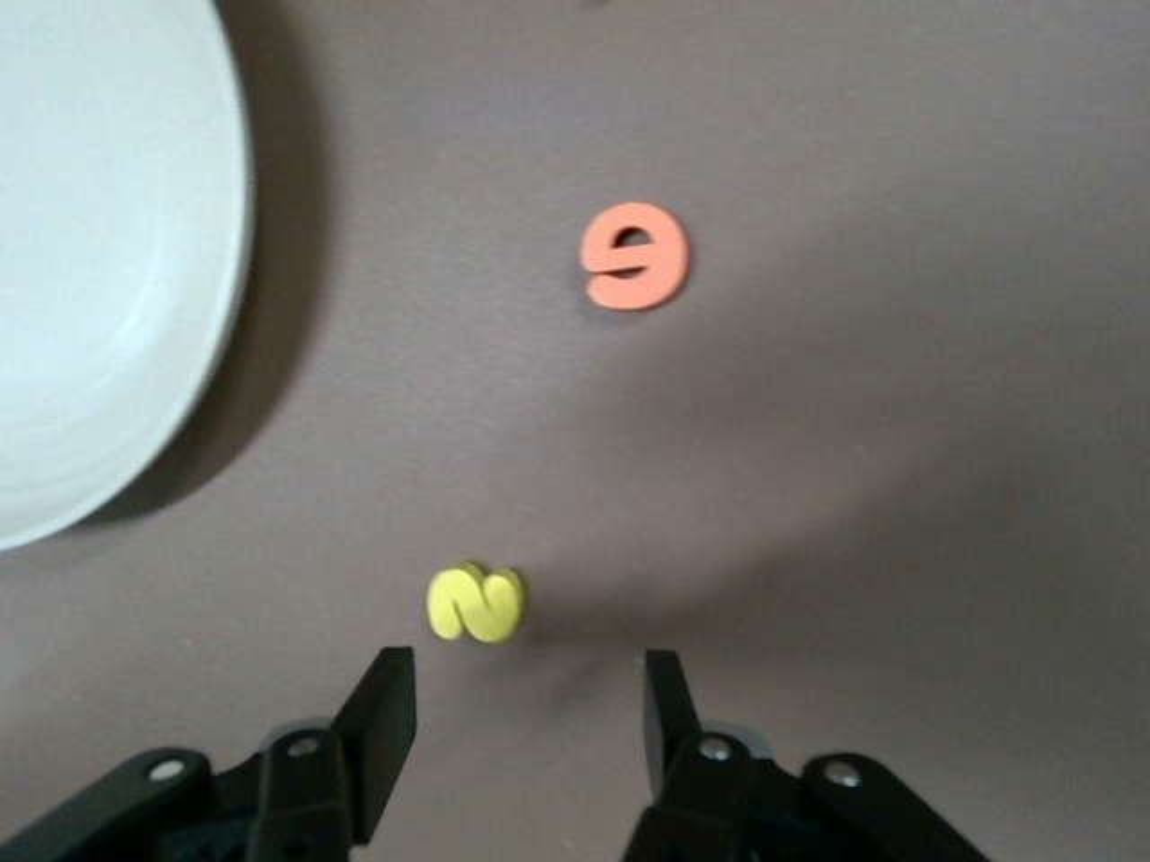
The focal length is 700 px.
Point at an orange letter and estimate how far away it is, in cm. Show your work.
Position in the image: (660, 259)
Opposite edges: (581, 256), (687, 256)
Size in pixels = 687 − 581 = 106 px
Actual size ≈ 2.6 cm
Distance from the camera = focal length × actual size ÷ size in pixels = 700 × 2.6 ÷ 106 = 17.2 cm
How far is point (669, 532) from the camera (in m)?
0.187
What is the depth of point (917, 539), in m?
0.178
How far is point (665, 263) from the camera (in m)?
0.171
